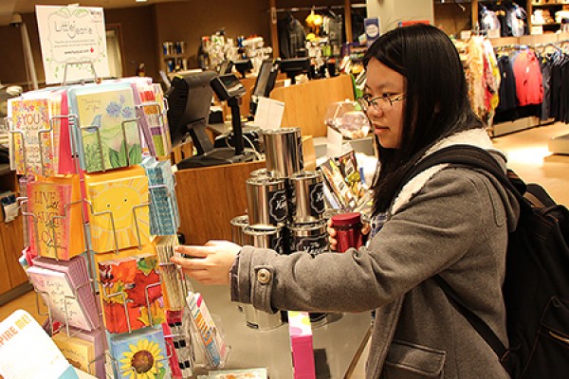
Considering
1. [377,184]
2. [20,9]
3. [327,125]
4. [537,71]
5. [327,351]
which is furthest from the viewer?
[20,9]

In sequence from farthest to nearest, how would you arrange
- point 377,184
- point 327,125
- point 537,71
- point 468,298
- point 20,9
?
point 20,9 → point 537,71 → point 327,125 → point 377,184 → point 468,298

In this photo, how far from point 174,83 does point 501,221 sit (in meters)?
1.80

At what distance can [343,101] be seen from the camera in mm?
4480

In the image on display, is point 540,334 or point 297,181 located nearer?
point 540,334

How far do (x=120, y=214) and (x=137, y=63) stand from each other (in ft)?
46.1

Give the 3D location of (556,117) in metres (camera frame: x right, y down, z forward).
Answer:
(4.36, -1.17, 9.84)

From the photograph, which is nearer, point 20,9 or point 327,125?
point 327,125

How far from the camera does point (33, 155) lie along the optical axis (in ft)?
4.71

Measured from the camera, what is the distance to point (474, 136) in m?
1.24

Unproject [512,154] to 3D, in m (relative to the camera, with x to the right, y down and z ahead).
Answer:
(3.30, -0.50, 8.87)

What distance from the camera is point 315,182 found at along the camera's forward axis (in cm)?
202

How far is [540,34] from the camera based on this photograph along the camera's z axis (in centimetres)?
1179

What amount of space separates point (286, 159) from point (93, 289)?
0.82 m

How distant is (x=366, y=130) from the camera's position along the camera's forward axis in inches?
164

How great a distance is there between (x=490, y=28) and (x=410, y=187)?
1125cm

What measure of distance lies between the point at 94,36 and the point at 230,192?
1160mm

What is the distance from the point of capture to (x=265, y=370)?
1640mm

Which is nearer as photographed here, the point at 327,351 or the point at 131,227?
the point at 131,227

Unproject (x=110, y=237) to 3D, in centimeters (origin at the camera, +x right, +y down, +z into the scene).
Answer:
(-38, 10, 133)

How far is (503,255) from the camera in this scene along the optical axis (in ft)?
3.96

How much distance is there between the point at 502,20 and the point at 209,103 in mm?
10387

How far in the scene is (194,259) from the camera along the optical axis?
4.26 feet
